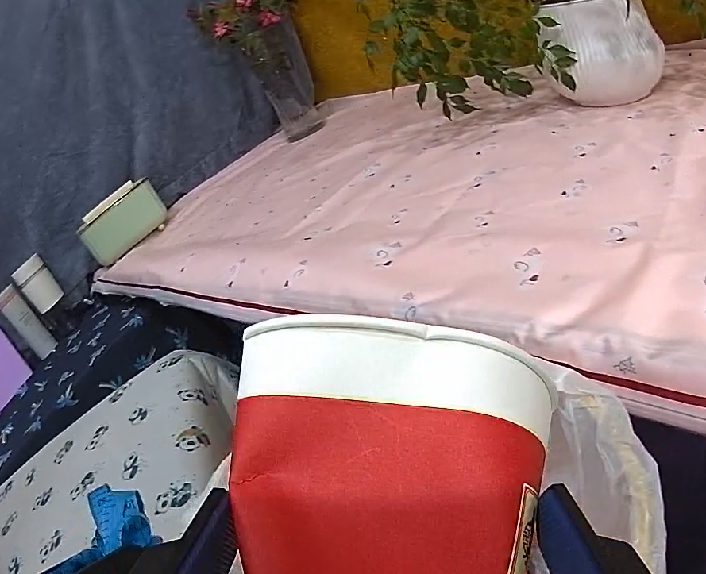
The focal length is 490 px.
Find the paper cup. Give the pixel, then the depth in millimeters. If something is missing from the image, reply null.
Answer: 387,489, 102 mm
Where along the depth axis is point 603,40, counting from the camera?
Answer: 442 mm
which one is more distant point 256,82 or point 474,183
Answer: Point 256,82
